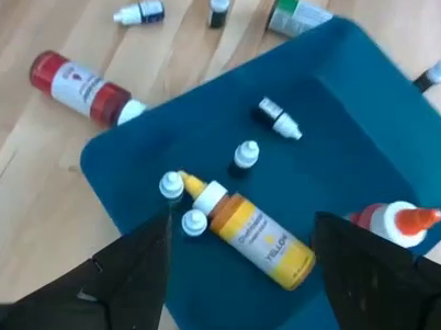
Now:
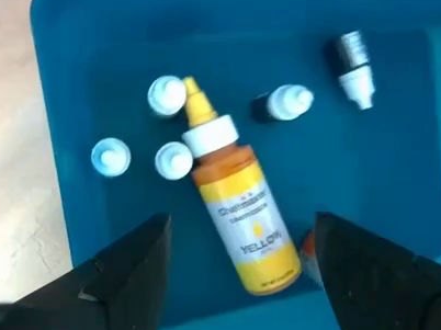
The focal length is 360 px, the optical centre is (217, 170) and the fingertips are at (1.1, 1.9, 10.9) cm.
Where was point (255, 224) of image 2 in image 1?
[265, 237]
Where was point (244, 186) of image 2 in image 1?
[245, 217]
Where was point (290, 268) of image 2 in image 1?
[305, 255]
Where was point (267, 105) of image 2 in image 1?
[235, 163]
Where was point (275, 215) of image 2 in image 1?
[276, 225]
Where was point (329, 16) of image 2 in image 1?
[243, 97]
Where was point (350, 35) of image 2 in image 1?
[263, 102]
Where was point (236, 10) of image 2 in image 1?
[186, 117]
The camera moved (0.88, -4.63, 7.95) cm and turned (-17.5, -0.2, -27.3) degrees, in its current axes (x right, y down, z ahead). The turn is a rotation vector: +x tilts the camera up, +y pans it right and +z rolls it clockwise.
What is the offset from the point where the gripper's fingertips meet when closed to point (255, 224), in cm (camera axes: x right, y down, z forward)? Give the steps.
In image 1: (265, 237)
Lens distortion: small
Corrected for the turn = (265, 237) rotated by (17.5, 0.2, 27.3) degrees = (256, 145)
Shift in y = 145 - 224 = -79 px
Pixels from centre = 145 - 170 = -25 px
Depth = (focal length * move down - pixels from centre * move ahead) / shift = (360 * (-4.63) - (-25) * 7.95) / (-79) = (-1666.8 - (-198.75)) / (-79) = -1468.05 / (-79) = 18.6 cm
Right of the camera = (x - centre x) * depth / focal length = (255 - 217) * 18.6 / 360 = 2.0 cm
Down from the camera = (y - centre y) * depth / focal length = (224 - 170) * 18.6 / 360 = 2.8 cm
Offset = (right, down, depth) - fingertips = (2.0, 2.8, 18.6) - (1.1, 1.9, 10.9) = (0.9, 0.9, 7.7) cm
Would closing now pinch that exact spot? no
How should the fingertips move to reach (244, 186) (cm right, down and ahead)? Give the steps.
In image 1: (245, 217)
Lens distortion: small
Corrected for the turn = (245, 217) rotated by (17.5, 0.2, 27.3) degrees = (247, 118)
Shift in y = 118 - 186 = -68 px
Pixels from centre = 118 - 170 = -52 px
Depth = (focal length * move down - pixels from centre * move ahead) / shift = (360 * (-4.63) - (-52) * 7.95) / (-68) = (-1666.8 - (-413.4)) / (-68) = -1253.4 / (-68) = 18.4 cm
Right of the camera = (x - centre x) * depth / focal length = (244 - 217) * 18.4 / 360 = 1.4 cm
Down from the camera = (y - centre y) * depth / focal length = (186 - 170) * 18.4 / 360 = 0.8 cm
Offset = (right, down, depth) - fingertips = (1.4, 0.8, 18.4) - (1.1, 1.9, 10.9) = (0.3, -1.1, 7.5) cm
Would closing now pinch that exact spot? no
